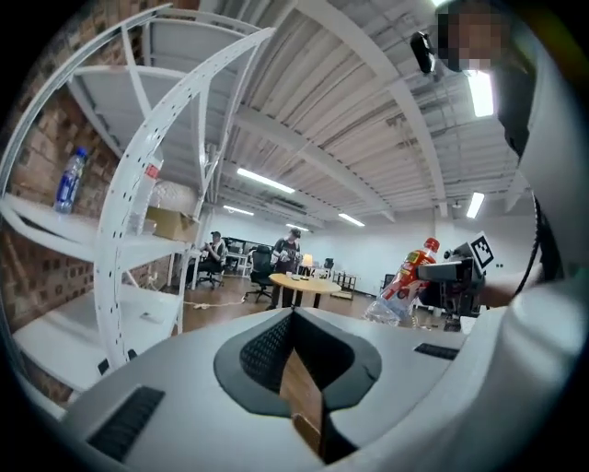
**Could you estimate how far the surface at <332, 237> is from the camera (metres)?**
5.82 metres

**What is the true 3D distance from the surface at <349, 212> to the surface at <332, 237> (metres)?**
1.47 metres

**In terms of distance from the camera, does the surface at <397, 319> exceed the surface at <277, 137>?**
no

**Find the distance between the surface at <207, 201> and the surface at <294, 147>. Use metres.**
4.29 metres

